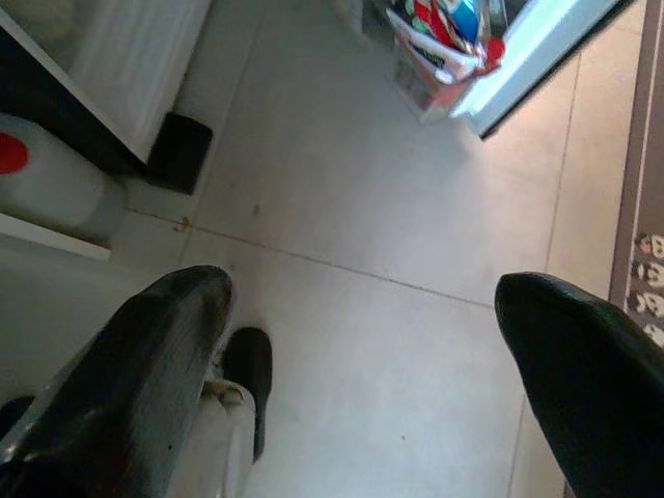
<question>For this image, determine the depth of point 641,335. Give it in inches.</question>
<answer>Point 641,335 sits about 2.7 in away.</answer>
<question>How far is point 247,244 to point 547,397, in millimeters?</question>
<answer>625 mm</answer>
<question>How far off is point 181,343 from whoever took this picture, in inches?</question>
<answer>2.9 in from the camera.</answer>
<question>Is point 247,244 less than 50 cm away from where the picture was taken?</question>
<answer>no</answer>
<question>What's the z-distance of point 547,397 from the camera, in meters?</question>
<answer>It's about 0.082 m away.</answer>
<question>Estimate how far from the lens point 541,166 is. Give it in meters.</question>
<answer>0.733 m, roughly.</answer>
